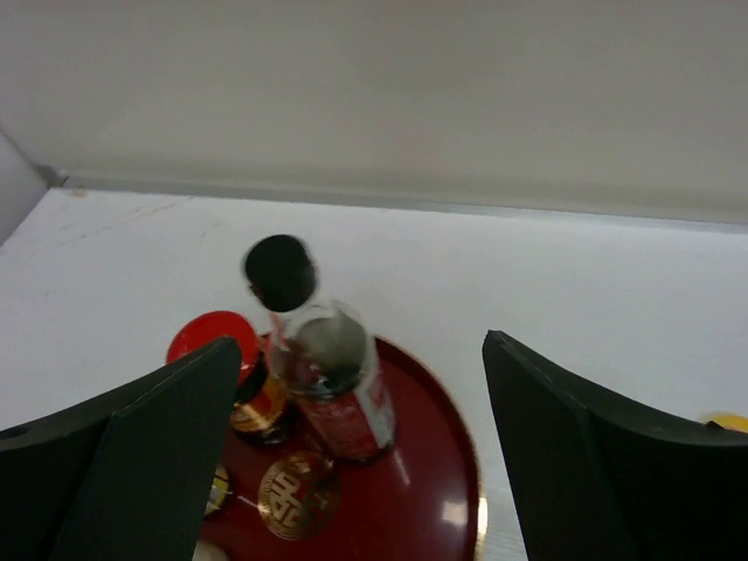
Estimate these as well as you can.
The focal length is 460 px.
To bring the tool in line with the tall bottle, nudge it left.
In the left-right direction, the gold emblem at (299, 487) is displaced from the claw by two inches to the left.
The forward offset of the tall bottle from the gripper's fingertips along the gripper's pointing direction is two inches.
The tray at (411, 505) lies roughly eleven inches from the fingertips.
